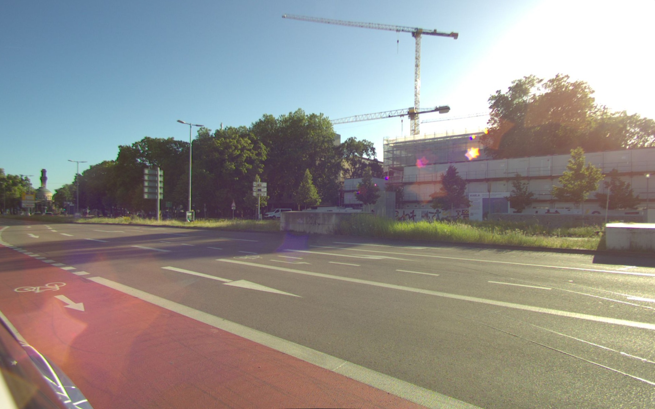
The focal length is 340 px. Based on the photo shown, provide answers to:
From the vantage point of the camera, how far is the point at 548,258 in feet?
29.8

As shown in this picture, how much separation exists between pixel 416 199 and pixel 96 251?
46.2 m

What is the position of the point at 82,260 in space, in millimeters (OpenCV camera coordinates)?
(-7226, 1665, 10260)

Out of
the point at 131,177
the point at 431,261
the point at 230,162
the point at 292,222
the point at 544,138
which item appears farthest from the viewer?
the point at 131,177

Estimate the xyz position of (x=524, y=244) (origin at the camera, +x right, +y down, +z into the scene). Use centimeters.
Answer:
(668, 133, 1126)

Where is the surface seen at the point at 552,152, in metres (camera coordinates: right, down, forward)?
(31.85, -6.88, 47.05)

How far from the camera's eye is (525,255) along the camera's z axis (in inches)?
378

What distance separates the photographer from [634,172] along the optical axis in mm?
37157

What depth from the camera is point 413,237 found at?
13.7 m

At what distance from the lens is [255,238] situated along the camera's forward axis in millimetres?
16718

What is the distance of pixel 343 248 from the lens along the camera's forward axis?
40.1ft

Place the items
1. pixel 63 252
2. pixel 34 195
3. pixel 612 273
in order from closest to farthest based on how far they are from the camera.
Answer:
1. pixel 612 273
2. pixel 63 252
3. pixel 34 195

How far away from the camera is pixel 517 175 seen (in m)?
41.3

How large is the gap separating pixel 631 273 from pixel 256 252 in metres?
9.73

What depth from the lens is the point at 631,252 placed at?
9.38 metres

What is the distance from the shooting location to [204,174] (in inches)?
2295

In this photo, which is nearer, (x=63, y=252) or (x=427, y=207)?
(x=63, y=252)

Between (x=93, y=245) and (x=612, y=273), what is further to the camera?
(x=93, y=245)

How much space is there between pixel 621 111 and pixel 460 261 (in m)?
65.6

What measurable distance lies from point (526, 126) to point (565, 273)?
53273mm

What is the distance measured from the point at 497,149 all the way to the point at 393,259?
207ft

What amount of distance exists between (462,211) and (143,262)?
146 feet

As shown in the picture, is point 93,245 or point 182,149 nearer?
point 93,245
